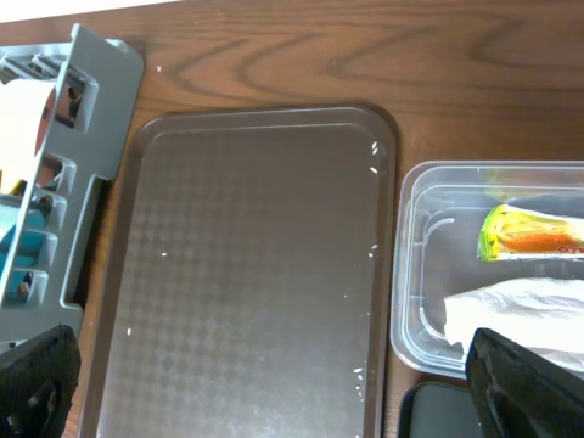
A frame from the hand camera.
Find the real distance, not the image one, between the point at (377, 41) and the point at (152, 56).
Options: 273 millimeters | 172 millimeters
273 millimeters
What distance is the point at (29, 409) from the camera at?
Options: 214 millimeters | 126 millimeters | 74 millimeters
74 millimeters
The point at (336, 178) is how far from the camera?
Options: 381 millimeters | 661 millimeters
381 millimeters
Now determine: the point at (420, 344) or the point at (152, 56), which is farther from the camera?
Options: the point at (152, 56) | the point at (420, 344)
the point at (152, 56)
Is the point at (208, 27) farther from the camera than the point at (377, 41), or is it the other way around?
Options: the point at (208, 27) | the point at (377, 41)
the point at (208, 27)
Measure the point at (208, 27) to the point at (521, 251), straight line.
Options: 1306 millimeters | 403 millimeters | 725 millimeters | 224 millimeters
403 millimeters
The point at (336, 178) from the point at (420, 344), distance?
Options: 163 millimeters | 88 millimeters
163 millimeters
